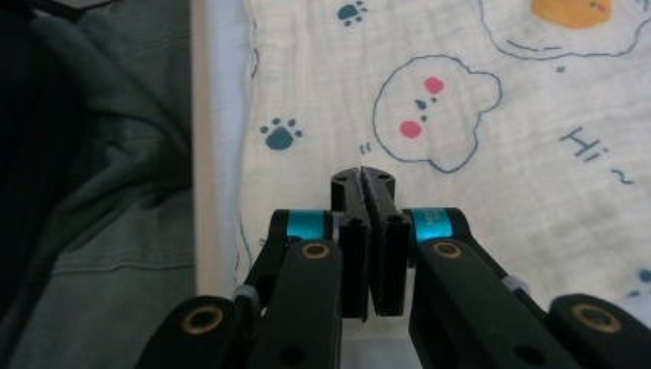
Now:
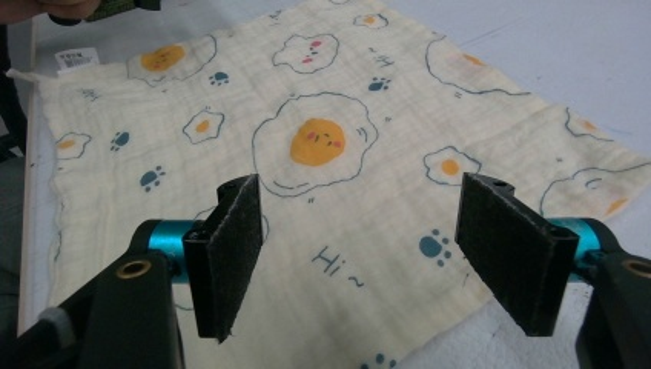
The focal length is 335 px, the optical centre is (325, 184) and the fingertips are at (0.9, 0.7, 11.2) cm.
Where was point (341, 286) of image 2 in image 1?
[600, 177]
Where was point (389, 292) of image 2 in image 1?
out of view
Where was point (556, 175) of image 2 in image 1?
out of view
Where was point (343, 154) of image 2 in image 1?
[610, 22]
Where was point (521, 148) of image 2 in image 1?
out of view
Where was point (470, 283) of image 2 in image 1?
out of view
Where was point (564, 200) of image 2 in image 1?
out of view
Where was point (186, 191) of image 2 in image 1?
[394, 33]
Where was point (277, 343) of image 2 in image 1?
[511, 218]
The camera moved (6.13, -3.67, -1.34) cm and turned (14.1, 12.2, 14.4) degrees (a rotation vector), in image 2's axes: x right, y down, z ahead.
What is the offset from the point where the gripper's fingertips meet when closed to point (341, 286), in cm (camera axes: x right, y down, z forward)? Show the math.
Same point in image 1: (600, 177)
Lens distortion: small
Without the rotation = (600, 177) rotated by (-14.1, -12.2, -14.4) degrees = (499, 203)
Parallax in x = 499 - 341 = 158 px
Pixels from centre = 499 - 325 = 174 px
Depth = (focal length * move right - pixels from centre * move ahead) / parallax = (335 * 6.13 - 174 * (-1.34)) / 158 = (2053.55 - (-233.16)) / 158 = 2286.71 / 158 = 14.5 cm
Right of the camera = (x - centre x) * depth / focal length = (341 - 325) * 14.5 / 335 = 0.7 cm
Down from the camera = (y - centre y) * depth / focal length = (286 - 184) * 14.5 / 335 = 4.4 cm
From the fingertips = (right, down, depth) - fingertips = (0.7, 4.4, 14.5) - (0.9, 0.7, 11.2) = (-0.2, 3.7, 3.3) cm
Would closing now pinch that exact spot? no
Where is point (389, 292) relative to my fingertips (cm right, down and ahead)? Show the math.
Same point in image 1: out of view, so can't triangulate
Depth by eye: about 13.9 cm
Right of the camera = (x - centre x) * depth / focal length = (389 - 325) * 13.9 / 335 = 2.7 cm
Down from the camera = (y - centre y) * depth / focal length = (292 - 184) * 13.9 / 335 = 4.5 cm
From the fingertips = (right, down, depth) - fingertips = (2.7, 4.5, 13.9) - (0.9, 0.7, 11.2) = (1.8, 3.8, 2.7) cm
Would closing now pinch that exact spot? no
